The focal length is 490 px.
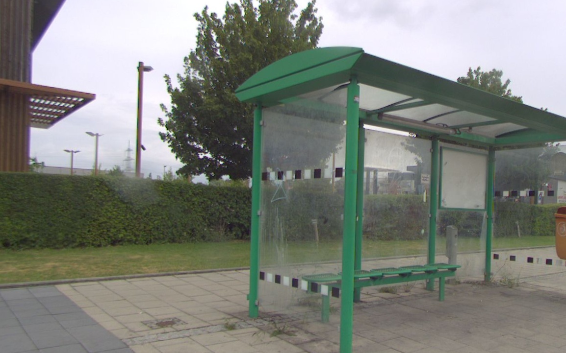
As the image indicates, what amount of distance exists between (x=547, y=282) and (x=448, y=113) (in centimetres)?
331

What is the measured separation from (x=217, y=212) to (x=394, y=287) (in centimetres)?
613

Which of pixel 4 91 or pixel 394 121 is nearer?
pixel 394 121

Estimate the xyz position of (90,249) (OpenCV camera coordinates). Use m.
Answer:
(-3.61, 1.36, 9.64)

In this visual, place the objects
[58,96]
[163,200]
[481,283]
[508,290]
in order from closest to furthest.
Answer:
1. [508,290]
2. [481,283]
3. [163,200]
4. [58,96]

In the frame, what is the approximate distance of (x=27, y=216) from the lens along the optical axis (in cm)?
984

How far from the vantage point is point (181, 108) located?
12496mm

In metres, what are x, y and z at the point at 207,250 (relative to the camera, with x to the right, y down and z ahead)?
(-1.48, 1.44, 9.92)

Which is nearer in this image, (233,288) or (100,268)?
(233,288)

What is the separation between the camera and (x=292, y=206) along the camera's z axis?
511 inches

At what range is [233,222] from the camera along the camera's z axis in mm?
12480

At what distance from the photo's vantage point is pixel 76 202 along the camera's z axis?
33.7 ft

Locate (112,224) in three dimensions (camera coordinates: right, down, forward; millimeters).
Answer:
(-3522, 999, 10607)

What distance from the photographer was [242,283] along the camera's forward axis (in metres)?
6.92

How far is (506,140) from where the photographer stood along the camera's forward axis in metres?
7.53

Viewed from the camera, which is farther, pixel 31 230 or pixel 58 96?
pixel 58 96

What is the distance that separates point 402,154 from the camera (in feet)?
21.4

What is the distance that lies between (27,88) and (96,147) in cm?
2489

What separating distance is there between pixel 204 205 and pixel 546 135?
25.1ft

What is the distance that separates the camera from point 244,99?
5.30m

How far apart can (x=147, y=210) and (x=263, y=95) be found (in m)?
6.65

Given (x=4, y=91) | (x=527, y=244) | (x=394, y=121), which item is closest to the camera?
(x=394, y=121)

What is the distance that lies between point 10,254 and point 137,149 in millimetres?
9465
